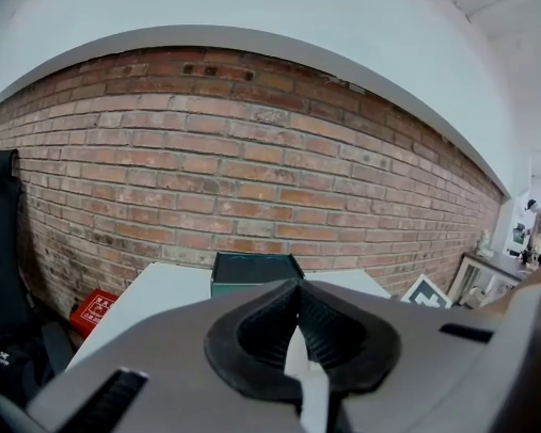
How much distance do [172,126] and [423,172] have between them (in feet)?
3.32

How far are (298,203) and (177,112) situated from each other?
0.47 meters

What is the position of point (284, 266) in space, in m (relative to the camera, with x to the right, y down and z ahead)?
(0.041, 0.156, 0.496)

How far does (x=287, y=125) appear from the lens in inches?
17.43

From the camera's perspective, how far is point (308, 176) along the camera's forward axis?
491 mm

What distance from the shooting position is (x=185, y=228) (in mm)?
502

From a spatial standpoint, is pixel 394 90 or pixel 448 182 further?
pixel 448 182

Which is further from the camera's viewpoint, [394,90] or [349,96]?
[349,96]

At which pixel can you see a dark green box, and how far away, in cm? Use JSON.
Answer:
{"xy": [255, 267], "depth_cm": 47.6}

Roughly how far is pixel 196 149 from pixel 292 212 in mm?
353

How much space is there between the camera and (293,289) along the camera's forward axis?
101 millimetres

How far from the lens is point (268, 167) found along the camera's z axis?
0.47 m

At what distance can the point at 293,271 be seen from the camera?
0.47 metres

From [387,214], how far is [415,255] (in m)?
0.37

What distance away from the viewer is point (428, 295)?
143mm

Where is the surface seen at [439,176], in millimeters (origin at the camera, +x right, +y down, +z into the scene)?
(859, -191, 542)

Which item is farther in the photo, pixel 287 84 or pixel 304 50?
pixel 287 84

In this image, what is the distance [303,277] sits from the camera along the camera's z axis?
0.43m
